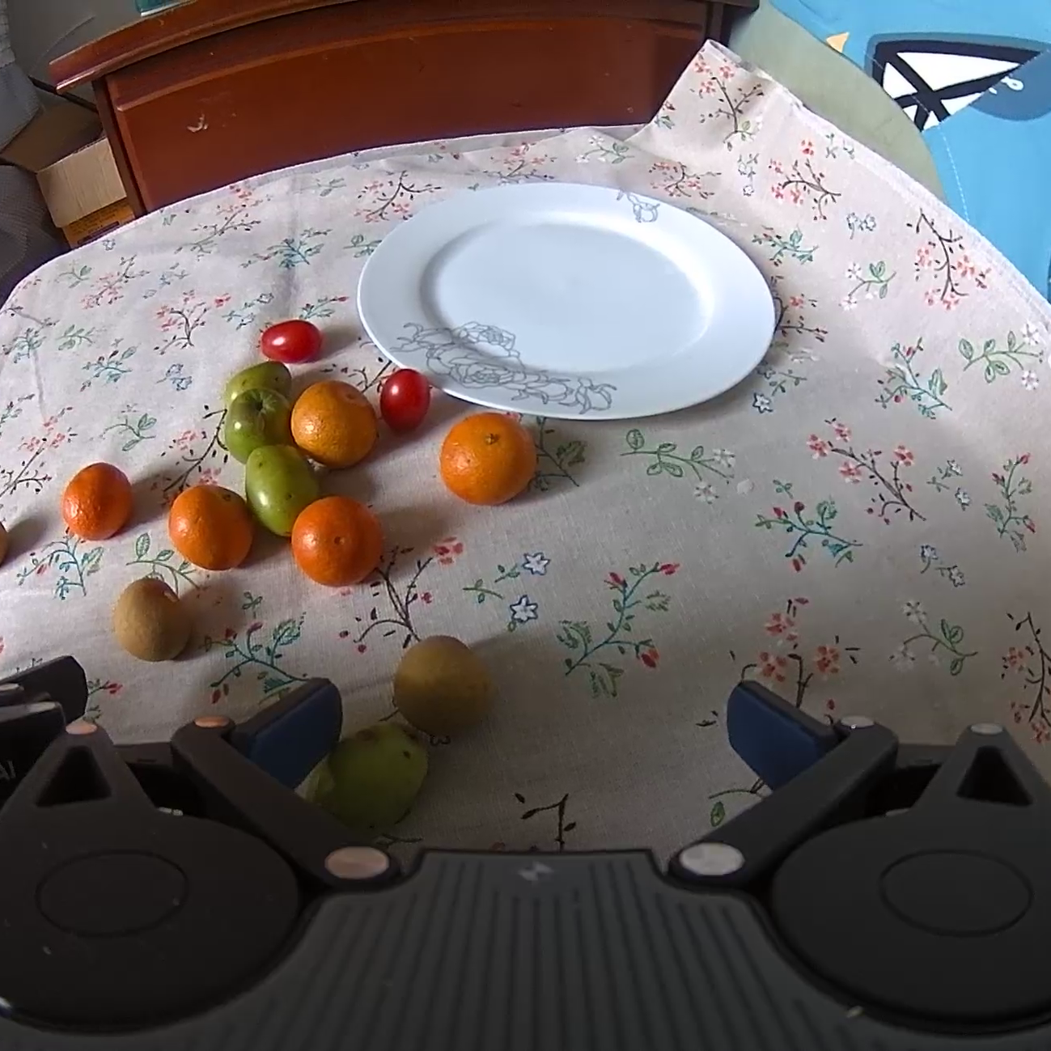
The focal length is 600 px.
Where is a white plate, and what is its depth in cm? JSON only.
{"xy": [570, 301], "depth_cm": 28.0}
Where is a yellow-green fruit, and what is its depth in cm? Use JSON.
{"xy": [444, 692], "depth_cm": 16.0}
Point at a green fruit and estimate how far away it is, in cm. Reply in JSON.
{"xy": [282, 487], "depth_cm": 19.5}
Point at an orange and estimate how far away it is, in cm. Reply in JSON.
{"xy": [489, 454], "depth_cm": 20.2}
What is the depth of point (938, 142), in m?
0.197
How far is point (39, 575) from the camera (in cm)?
19.6
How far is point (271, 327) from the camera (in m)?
0.254
